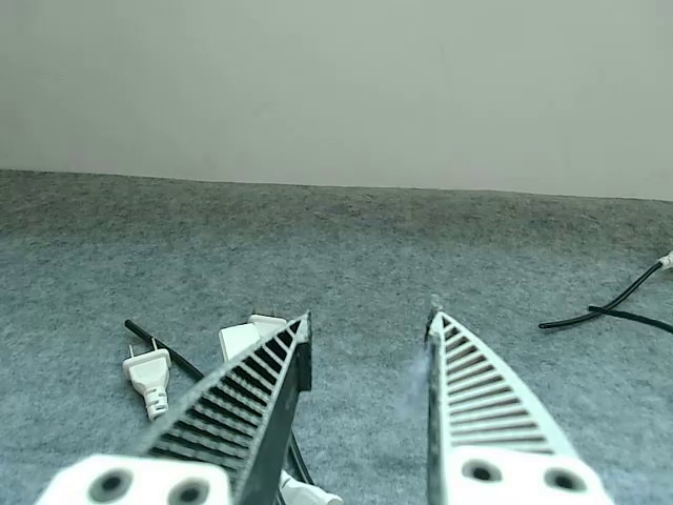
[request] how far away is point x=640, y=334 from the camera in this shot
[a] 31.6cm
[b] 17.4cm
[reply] a
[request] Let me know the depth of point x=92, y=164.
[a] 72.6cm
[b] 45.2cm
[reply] b
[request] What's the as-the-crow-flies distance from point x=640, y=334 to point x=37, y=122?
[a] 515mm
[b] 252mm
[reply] a
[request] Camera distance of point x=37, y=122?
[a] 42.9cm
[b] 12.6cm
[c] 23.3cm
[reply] a
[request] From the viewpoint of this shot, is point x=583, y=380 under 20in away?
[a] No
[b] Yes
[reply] b
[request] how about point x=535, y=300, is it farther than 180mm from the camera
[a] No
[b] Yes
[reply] b
